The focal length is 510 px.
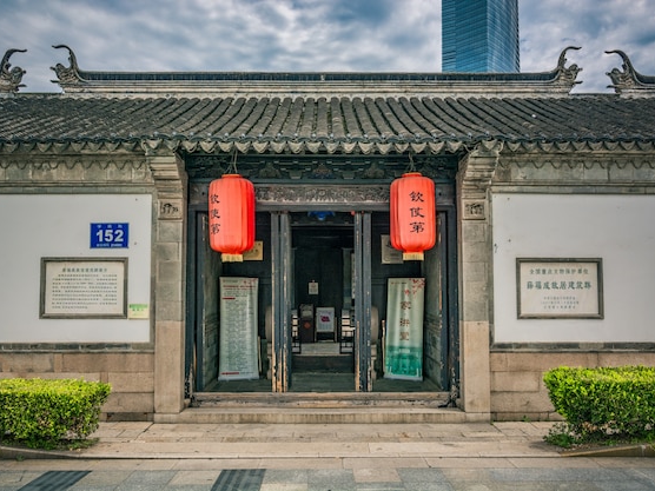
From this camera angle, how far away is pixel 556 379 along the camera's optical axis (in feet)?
24.1

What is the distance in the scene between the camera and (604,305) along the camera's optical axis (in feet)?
29.3

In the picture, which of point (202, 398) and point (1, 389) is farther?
point (202, 398)

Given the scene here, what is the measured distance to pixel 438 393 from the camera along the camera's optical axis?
913 centimetres

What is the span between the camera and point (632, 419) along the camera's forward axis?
23.1 ft

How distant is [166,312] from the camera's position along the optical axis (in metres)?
8.82

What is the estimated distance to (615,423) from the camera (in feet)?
23.3

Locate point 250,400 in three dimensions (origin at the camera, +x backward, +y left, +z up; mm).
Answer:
(-9103, 1376, -2772)

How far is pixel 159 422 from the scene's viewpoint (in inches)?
340

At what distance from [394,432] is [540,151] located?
5357 millimetres

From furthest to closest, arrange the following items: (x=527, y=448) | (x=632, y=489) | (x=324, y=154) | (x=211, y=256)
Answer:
(x=211, y=256) → (x=324, y=154) → (x=527, y=448) → (x=632, y=489)

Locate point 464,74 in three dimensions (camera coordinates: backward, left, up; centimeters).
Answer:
(-1430, -383, 477)

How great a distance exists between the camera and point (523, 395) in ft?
29.1

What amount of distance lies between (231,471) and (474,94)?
1134cm

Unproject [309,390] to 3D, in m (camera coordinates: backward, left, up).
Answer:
(-10.44, 0.37, -2.96)

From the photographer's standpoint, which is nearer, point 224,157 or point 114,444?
point 114,444

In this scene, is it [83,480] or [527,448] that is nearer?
[83,480]

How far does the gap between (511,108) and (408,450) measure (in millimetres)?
7901

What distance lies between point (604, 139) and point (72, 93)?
12.5m

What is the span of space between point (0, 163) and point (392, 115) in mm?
7474

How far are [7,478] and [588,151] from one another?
9.89 m

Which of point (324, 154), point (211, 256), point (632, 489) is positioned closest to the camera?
point (632, 489)

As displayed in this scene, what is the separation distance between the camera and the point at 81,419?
711 centimetres
